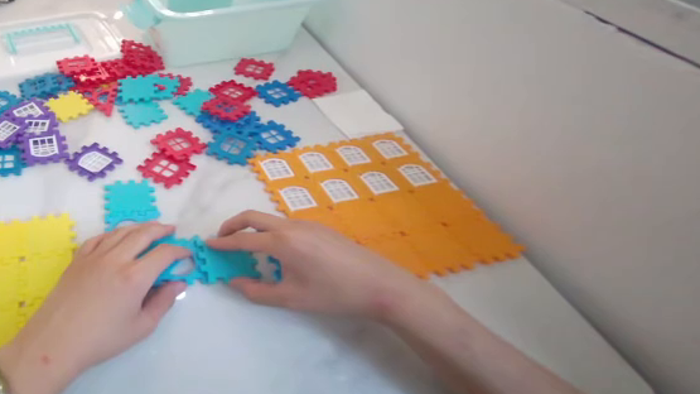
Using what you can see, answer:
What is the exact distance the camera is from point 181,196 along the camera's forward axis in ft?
1.266

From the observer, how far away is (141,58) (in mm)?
458

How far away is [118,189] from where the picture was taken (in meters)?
0.361

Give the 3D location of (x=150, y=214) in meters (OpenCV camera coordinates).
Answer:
(-0.178, 0.031, 0.360)

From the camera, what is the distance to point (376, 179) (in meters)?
0.489

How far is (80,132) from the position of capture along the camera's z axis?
376 millimetres

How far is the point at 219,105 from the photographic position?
1.493ft

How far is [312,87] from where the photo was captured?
1.814ft

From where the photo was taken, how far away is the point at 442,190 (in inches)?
20.27

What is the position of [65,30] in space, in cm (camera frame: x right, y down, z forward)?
(-39.2, -32.5, 44.8)

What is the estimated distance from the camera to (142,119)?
418mm

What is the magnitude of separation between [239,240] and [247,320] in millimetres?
85

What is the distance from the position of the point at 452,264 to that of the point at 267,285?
18.8 cm

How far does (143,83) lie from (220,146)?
6.27 inches

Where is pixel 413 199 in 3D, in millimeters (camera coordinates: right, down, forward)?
(59, 1, 492)

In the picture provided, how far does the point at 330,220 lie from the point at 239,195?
90mm

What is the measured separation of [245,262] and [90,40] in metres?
0.468
